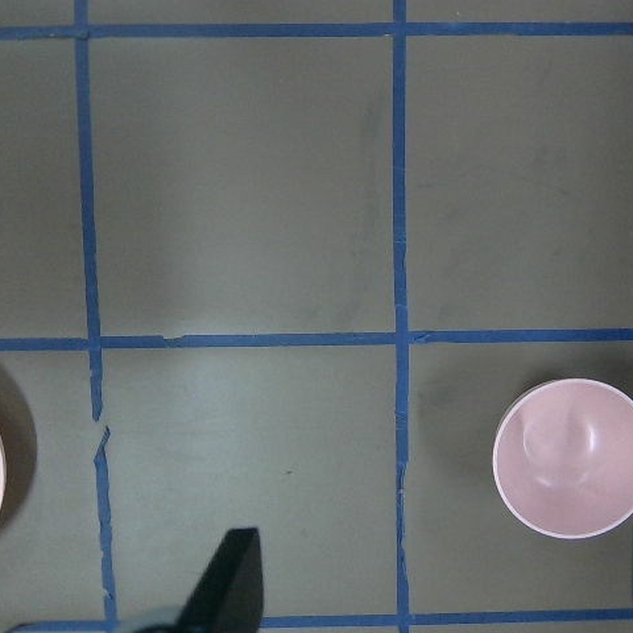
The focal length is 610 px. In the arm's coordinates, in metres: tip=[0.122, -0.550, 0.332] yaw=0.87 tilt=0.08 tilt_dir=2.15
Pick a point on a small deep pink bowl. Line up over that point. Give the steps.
Small deep pink bowl: pixel (575, 449)
Going straight down, the gripper lands at: (408, 378)
Error right in the image: about 0.134 m
Error up in the image: about -0.061 m
Image right, in the arm's axes = (cos(yaw), sin(yaw)) = (cos(0.87), sin(0.87)) = (0.645, 0.764)
Image up, in the arm's axes = (-sin(yaw), cos(yaw)) = (-0.764, 0.645)
Move = error right * image right + error up * image up = 0.134 * (0.645, 0.764) + (-0.061) * (-0.764, 0.645) = (0.133, 0.063) m
Target = tip + move = (0.122, -0.550) + (0.133, 0.063) = (0.255, -0.487) m
Length of the move = sqrt(0.133^2 + 0.063^2) = 0.147 m
Already lined up (within 0.02 m)? 0.147 >= 0.02, so no
